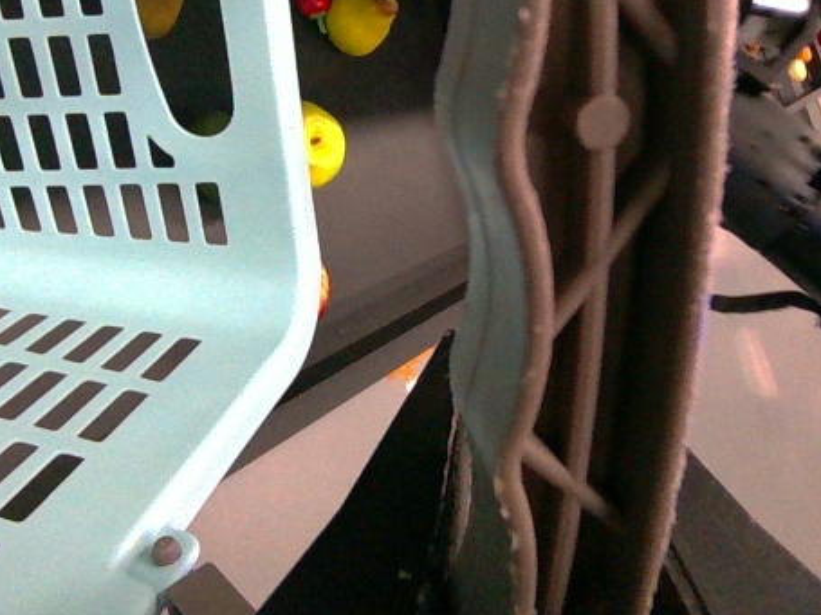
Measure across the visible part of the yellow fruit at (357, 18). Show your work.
Physical span ≈ 6.0 cm
Opposite edges: (331, 7), (387, 32)
Span in the image = √((387 - 331)² + (32 - 7)²) = 61 px
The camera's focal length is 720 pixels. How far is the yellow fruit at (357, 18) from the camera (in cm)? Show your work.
Depth = focal length × physical span / span in the image = 720 × 6.0 / 61 = 70.8 cm
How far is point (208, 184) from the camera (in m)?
0.260
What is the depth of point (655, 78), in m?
0.065
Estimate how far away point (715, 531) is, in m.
0.067
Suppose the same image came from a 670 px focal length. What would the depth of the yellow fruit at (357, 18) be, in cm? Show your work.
Depth = focal length × physical span / span in the image = 670 × 6.0 / 61 = 65.9 cm
